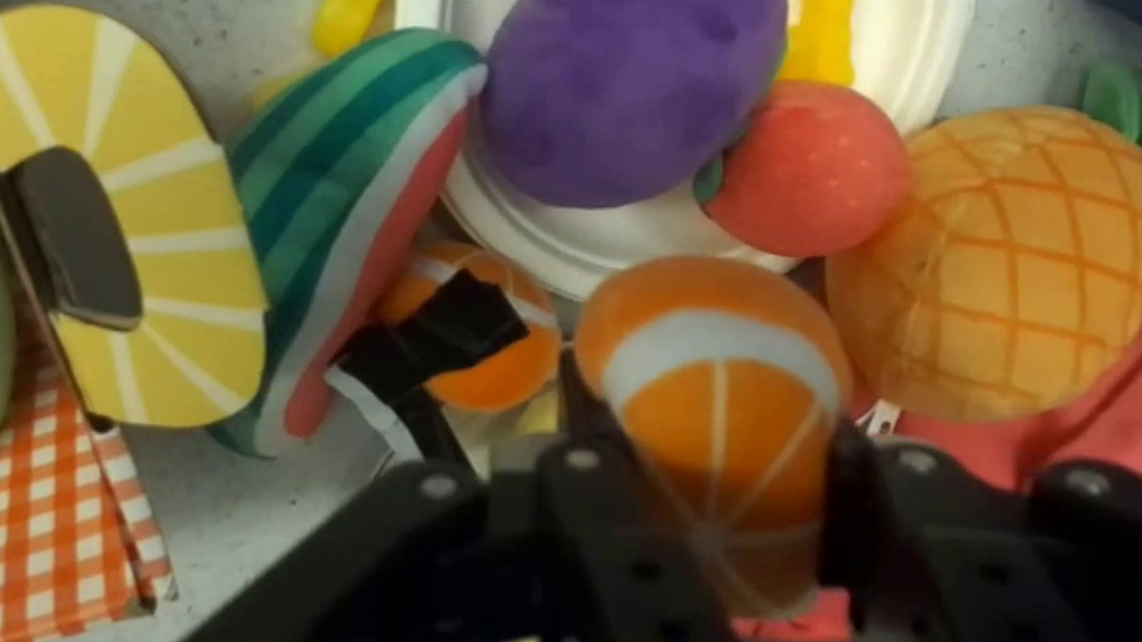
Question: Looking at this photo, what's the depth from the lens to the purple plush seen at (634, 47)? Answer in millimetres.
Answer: 231 millimetres

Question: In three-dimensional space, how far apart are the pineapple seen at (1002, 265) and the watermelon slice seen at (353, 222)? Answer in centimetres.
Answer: 16.9 centimetres

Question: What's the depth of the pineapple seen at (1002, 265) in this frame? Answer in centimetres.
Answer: 26.2 centimetres

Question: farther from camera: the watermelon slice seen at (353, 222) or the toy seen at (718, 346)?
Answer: the watermelon slice

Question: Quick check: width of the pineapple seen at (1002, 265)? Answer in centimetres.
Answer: 7.2 centimetres

